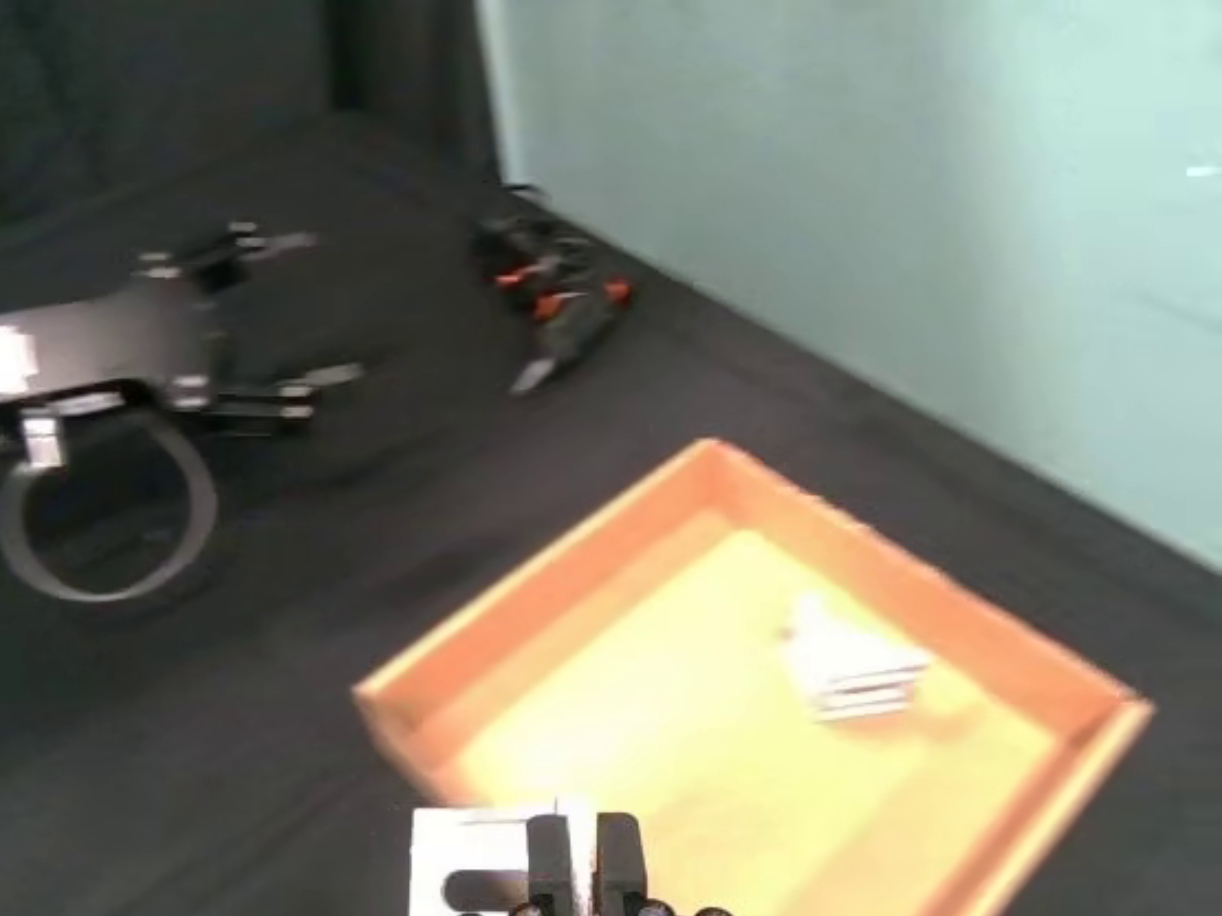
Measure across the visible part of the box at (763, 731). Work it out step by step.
True size ≈ 20.5 cm
Edge pixels: (509, 575), (1015, 887)
Size in the image = √((1015 - 509)² + (887 - 575)²) = 594 px
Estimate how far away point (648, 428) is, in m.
0.477
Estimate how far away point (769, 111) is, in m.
0.782
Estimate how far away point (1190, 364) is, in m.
0.606
